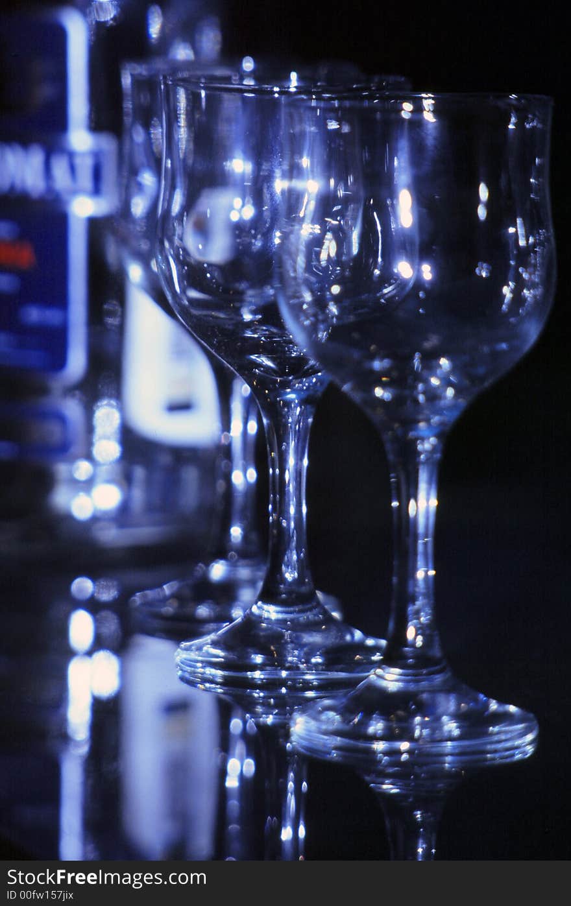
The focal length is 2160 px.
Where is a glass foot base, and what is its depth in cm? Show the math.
Position in the image: (414, 727)
Opposite edges: (292, 725), (536, 728)
Apparent size = √((536 - 292)² + (728 - 725)²) = 244 px
Physical size ≈ 5.5 cm
Distance from the camera = focal length × physical size / apparent size = 2160 × 5.5 / 244 = 48.7 cm
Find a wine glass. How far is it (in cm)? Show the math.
Position in the image: (415, 354)
Opposite edges: (410, 757), (415, 98)
Apparent size = √((415 - 410)² + (757 - 98)²) = 659 px
Physical size ≈ 14.5 cm
Distance from the camera = focal length × physical size / apparent size = 2160 × 14.5 / 659 = 47.5 cm
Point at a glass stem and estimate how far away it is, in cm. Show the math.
Position in the image: (413, 554)
Opposite edges: (413, 440), (414, 670)
Apparent size = √((414 - 413)² + (670 - 440)²) = 230 px
Physical size ≈ 5.3 cm
Distance from the camera = focal length × physical size / apparent size = 2160 × 5.3 / 230 = 49.8 cm
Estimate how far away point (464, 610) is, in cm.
63.0
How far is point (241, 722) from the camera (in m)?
0.518
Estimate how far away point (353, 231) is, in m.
0.474
